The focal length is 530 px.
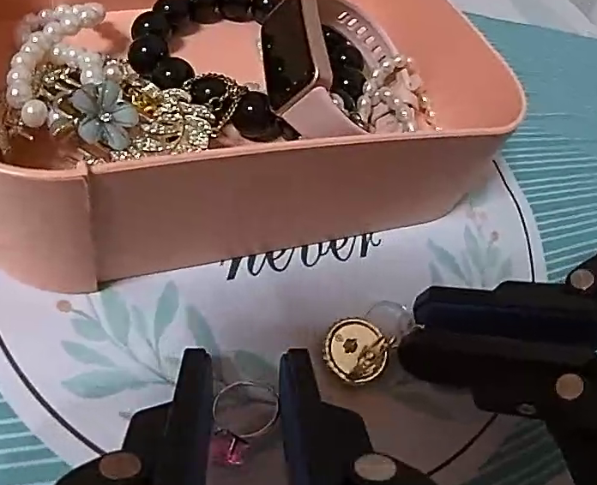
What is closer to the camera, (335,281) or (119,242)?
(119,242)

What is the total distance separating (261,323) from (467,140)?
0.076 m

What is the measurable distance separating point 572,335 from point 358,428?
6.8cm

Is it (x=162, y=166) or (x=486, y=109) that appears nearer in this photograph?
(x=162, y=166)

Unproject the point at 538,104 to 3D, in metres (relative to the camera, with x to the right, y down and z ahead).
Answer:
(0.127, -0.071, 0.250)

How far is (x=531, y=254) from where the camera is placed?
0.614 feet

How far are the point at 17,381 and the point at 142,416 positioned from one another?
4.4cm

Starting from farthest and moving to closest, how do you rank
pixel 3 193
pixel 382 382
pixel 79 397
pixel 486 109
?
pixel 486 109 > pixel 382 382 > pixel 79 397 > pixel 3 193

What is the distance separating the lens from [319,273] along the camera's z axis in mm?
156

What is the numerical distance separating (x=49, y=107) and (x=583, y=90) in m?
0.290

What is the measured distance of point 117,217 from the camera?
4.43 inches

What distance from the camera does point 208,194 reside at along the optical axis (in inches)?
4.63

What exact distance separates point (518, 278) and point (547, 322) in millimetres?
54

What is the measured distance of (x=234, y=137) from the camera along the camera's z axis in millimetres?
172

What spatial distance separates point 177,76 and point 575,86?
0.239 meters

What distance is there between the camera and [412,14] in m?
0.204

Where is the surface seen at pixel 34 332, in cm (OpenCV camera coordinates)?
(-6.7, 2.3, 12.2)

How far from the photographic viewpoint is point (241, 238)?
0.142 metres

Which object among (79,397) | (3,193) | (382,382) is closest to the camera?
(3,193)

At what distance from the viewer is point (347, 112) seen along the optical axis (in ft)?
0.595

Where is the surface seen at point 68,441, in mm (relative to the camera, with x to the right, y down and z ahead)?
(-53, 48, 110)

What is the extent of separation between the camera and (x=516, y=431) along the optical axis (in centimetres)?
14.5

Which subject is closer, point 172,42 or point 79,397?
point 79,397
